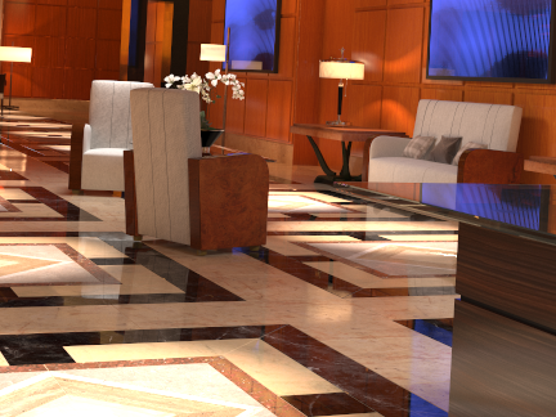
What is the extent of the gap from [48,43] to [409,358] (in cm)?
2584

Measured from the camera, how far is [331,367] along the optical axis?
429 cm

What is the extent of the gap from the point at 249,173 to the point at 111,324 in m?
2.19

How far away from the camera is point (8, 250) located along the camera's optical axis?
21.5 ft

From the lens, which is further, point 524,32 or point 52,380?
point 524,32

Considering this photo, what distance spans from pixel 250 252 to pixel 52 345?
2639 mm

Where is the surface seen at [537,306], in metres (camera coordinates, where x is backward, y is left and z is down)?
(-2.79, -0.63, 0.24)

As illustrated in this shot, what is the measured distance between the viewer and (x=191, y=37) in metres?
20.5

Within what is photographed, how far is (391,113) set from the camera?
1171 cm

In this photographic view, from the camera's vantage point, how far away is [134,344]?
4487mm

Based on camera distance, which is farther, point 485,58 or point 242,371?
point 485,58

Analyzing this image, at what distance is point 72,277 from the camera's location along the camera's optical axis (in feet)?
19.1

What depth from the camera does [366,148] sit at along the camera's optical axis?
34.9 feet

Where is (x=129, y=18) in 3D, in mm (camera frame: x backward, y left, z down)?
(-18107, 2387, -3044)

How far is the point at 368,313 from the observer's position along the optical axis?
532 cm

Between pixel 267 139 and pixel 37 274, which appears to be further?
pixel 267 139

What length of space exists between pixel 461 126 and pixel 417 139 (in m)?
0.55

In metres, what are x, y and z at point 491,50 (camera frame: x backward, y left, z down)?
(-9.91, -1.87, -1.38)

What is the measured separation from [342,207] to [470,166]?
3.93 feet

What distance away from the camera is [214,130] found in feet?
28.0

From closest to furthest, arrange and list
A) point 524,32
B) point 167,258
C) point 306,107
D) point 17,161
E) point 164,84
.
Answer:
1. point 167,258
2. point 524,32
3. point 17,161
4. point 306,107
5. point 164,84

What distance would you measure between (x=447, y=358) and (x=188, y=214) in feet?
8.30

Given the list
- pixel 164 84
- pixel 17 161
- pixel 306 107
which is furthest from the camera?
pixel 164 84
